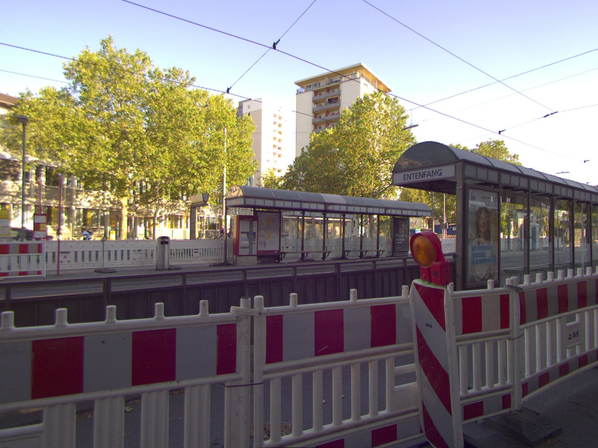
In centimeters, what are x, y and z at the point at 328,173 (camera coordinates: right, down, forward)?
(417, -681, 5152)

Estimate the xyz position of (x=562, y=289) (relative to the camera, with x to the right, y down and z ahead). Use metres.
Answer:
(2.47, 0.59, 3.43)

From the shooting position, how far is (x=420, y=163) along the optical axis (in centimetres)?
742

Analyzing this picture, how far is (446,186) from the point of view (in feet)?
27.8

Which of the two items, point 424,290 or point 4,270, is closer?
point 424,290

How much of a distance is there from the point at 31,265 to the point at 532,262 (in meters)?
13.2

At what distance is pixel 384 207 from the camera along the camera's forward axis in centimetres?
1848

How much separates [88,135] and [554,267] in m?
31.3

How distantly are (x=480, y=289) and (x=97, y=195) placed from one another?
41648mm

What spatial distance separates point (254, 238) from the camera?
594 inches

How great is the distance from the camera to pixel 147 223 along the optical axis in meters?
48.3

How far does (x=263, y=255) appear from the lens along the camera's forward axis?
16.1 metres

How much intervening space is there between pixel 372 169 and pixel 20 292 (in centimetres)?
4456

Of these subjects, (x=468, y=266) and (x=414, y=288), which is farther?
(x=468, y=266)

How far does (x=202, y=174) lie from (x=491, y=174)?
29.0 m

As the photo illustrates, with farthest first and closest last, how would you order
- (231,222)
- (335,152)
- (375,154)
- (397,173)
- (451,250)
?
(335,152) → (375,154) → (231,222) → (397,173) → (451,250)

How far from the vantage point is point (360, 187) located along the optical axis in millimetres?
46933

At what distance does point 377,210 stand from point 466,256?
11.4 meters

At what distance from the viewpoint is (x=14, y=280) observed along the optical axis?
3012 mm

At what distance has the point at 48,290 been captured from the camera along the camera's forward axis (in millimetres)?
8752

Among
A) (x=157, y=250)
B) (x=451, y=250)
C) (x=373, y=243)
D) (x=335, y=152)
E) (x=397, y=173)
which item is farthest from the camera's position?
(x=335, y=152)

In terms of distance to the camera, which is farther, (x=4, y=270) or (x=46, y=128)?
(x=46, y=128)

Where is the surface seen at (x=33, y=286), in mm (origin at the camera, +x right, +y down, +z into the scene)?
(-6885, 1567, 9550)
